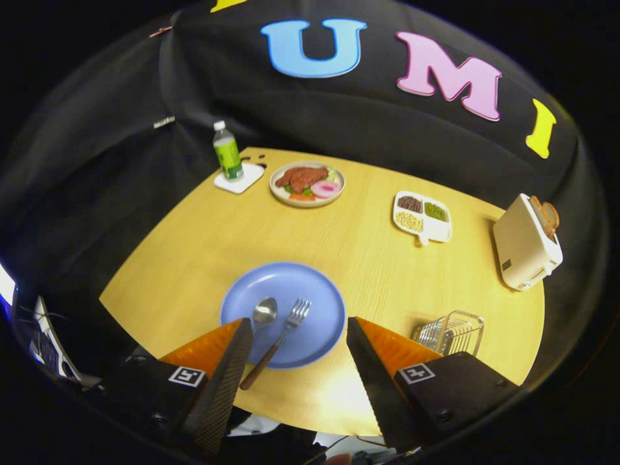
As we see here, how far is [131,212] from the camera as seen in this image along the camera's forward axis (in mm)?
682

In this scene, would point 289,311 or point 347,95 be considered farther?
point 347,95

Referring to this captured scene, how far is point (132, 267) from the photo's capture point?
0.39 meters

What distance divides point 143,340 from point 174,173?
0.87m

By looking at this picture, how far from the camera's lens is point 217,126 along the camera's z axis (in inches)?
18.46

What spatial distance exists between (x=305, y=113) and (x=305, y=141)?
0.13 m

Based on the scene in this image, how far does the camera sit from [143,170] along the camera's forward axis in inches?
26.81

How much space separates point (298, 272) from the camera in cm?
37.7

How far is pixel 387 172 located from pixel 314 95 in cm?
39.7

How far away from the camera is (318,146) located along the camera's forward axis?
0.75 metres

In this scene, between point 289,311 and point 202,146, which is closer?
point 289,311

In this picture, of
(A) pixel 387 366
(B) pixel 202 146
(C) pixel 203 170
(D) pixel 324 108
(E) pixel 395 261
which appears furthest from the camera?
(C) pixel 203 170

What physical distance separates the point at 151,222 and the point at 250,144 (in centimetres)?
62.4

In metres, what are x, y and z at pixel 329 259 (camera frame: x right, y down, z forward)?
(0.038, 0.060, 0.413)

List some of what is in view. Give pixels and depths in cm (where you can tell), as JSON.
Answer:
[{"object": "white divided tray", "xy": [422, 218], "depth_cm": 47.6}, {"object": "fork", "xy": [283, 336], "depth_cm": 28.6}, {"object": "blue plate", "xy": [296, 284], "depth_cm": 36.4}, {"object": "wooden table", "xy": [205, 239], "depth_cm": 45.5}, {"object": "wire cutlery holder", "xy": [451, 332]}, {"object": "green label", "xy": [227, 152], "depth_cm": 52.2}]

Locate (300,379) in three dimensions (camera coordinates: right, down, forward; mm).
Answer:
(-11, 253, 245)

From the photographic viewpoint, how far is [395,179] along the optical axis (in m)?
0.64

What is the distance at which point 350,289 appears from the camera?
1.192ft
